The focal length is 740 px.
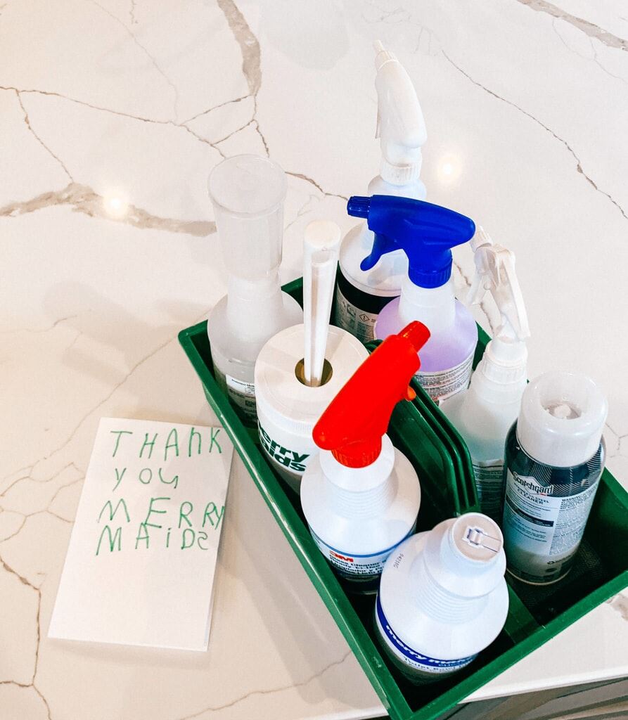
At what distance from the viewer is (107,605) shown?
21.8 inches

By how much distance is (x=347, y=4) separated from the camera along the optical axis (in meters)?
0.96

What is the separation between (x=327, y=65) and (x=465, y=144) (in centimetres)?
21

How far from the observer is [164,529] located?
0.59 m

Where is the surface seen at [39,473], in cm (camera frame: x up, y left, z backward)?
(-10, 23, -63)

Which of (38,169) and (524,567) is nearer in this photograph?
(524,567)

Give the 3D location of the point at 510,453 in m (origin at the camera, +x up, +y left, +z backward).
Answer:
(-0.06, -0.12, -0.44)

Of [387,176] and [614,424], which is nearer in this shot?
[387,176]

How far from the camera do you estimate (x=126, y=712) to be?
20.4 inches

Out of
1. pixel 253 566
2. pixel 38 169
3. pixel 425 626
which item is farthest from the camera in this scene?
pixel 38 169

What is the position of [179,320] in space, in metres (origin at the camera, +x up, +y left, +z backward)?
(0.04, 0.13, -0.73)

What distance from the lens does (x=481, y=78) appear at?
0.90m

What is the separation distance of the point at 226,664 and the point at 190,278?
1.24ft

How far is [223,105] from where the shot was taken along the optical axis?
878 mm

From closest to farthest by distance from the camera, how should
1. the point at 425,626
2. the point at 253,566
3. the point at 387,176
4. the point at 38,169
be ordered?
the point at 425,626
the point at 387,176
the point at 253,566
the point at 38,169

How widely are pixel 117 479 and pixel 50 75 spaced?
561mm

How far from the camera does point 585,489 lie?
0.42 metres

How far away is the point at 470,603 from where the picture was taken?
0.37 m

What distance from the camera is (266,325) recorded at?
50 cm

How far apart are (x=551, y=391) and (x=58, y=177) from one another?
630 mm

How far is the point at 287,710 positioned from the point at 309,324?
28 centimetres

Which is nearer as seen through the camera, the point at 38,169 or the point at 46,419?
the point at 46,419

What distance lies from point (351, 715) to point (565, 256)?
49cm
